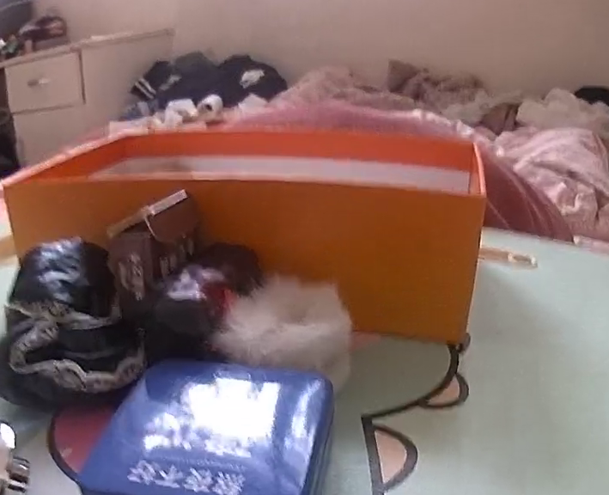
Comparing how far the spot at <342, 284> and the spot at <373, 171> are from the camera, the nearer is the spot at <342, 284>.
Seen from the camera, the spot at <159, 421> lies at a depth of 142 millimeters.
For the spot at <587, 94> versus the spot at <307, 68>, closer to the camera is the spot at <587, 94>.
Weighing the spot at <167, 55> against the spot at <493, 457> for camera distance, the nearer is the spot at <493, 457>.
